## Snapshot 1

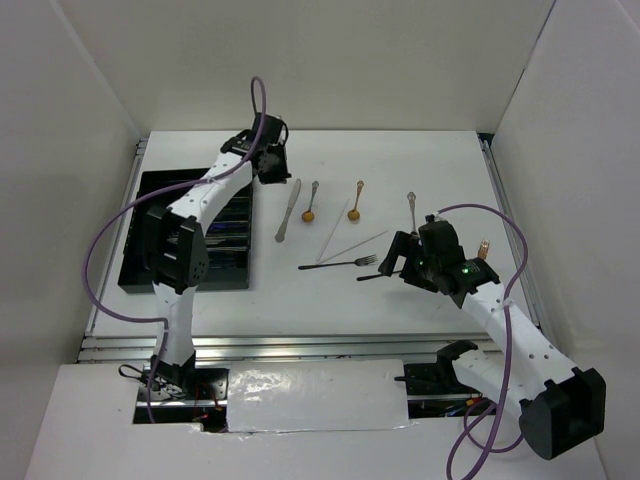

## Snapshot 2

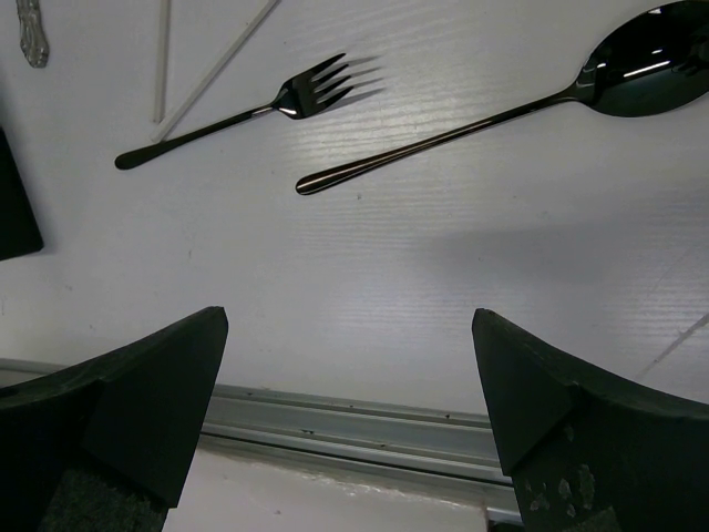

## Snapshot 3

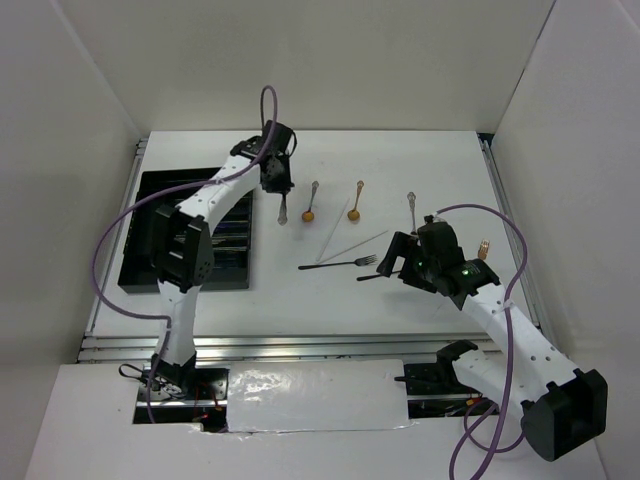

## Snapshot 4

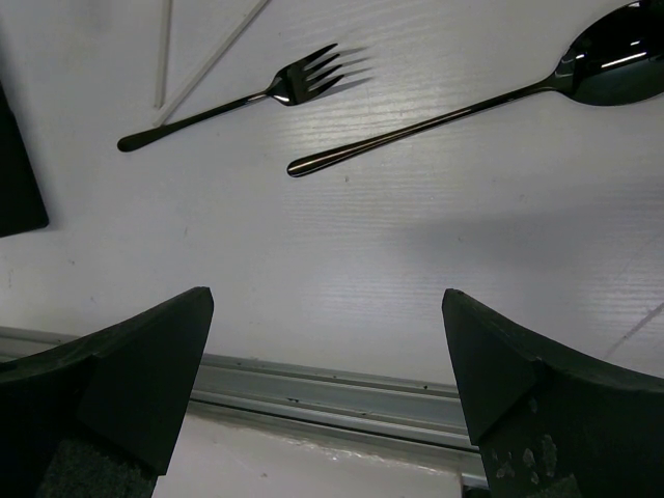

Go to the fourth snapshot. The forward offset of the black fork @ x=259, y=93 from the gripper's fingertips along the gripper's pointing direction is 0.158 meters.
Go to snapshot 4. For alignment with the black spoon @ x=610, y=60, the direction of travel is right.
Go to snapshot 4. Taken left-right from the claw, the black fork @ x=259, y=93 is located 0.047 meters to the left.
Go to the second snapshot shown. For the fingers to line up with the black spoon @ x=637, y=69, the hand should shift 0.112 meters to the right.
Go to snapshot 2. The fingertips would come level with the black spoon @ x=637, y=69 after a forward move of 0.085 meters.
